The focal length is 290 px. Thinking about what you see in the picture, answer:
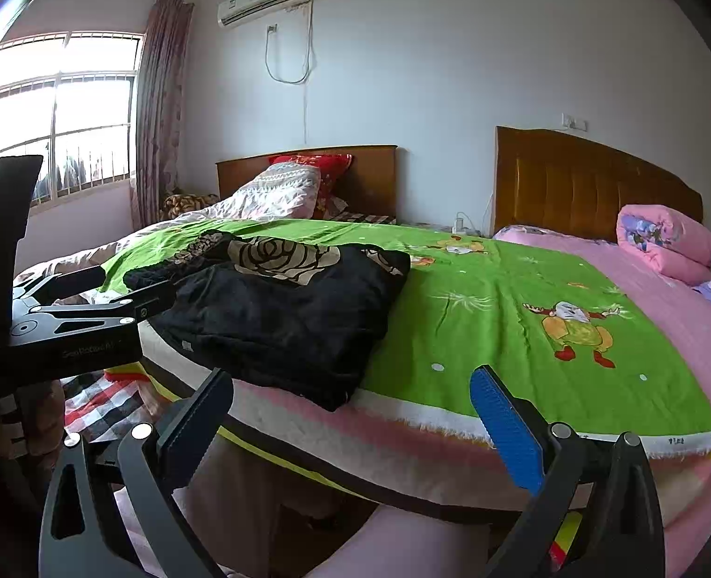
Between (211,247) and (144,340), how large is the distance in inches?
5.66

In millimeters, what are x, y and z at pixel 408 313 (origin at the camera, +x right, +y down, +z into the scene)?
(50, 23, 267)

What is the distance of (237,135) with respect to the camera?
1.964 m

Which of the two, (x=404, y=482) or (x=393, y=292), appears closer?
(x=404, y=482)

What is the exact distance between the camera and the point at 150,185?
1808 mm

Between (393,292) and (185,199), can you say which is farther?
(185,199)

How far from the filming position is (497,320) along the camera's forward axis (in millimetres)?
251

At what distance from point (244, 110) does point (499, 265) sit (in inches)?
90.41

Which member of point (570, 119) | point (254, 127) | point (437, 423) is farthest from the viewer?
point (254, 127)

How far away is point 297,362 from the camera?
0.160m

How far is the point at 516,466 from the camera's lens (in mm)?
64

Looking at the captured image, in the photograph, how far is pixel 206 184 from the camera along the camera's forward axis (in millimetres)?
2231

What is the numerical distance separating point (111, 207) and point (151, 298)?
245.2 centimetres

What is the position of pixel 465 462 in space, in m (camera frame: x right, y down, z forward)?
(0.068, 0.105, 0.143)

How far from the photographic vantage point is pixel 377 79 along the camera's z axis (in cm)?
150.8

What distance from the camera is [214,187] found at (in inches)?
87.24

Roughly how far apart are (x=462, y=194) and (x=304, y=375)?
1744 millimetres

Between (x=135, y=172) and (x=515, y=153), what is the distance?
2.684 meters

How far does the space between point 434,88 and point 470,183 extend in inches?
25.87

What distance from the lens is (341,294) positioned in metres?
0.237

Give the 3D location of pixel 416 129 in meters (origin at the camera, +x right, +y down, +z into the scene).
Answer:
(0.380, -0.991, 1.569)

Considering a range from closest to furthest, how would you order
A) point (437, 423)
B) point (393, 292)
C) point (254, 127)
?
point (437, 423), point (393, 292), point (254, 127)

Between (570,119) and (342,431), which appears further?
(570,119)
